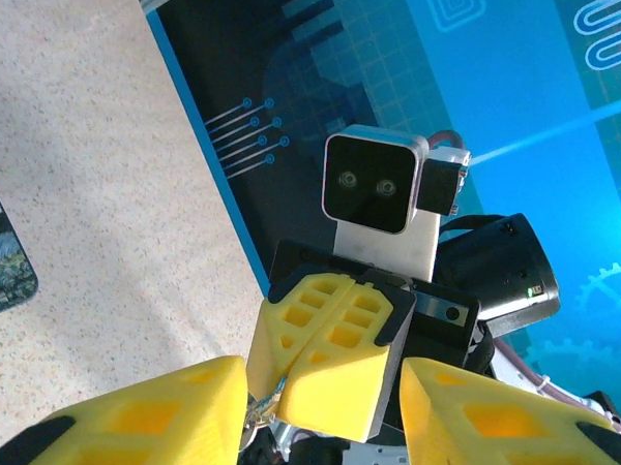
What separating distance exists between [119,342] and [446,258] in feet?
1.14

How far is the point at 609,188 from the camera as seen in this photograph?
1.989 feet

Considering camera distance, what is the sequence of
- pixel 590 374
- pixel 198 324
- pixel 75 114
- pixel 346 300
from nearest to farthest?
pixel 346 300, pixel 75 114, pixel 198 324, pixel 590 374

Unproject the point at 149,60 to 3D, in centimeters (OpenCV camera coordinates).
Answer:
(-26.4, -28.3, 65.8)

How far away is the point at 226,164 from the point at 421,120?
14.52 inches

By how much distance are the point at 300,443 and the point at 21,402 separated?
292mm

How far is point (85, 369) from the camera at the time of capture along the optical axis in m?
0.38

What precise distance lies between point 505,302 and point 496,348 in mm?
119

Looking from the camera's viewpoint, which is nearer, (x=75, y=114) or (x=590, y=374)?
(x=75, y=114)

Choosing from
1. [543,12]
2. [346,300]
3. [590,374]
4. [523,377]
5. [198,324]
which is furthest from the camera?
[590,374]

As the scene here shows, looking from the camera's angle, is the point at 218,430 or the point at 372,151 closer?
the point at 218,430

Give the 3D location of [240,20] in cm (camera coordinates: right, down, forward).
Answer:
(-12.4, -37.9, 71.2)

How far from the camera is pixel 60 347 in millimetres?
366

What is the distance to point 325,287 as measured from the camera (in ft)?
0.55

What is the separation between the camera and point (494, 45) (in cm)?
61.2

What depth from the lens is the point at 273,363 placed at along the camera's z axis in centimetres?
12.4

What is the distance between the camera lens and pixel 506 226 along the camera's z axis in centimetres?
24.3

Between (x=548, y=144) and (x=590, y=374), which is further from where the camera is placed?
(x=590, y=374)

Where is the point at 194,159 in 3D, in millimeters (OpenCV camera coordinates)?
(-196, -123, 680)

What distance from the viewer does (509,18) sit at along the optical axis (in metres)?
0.60

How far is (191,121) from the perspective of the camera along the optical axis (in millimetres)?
741

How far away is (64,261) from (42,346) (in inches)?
3.34

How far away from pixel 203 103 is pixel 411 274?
673mm
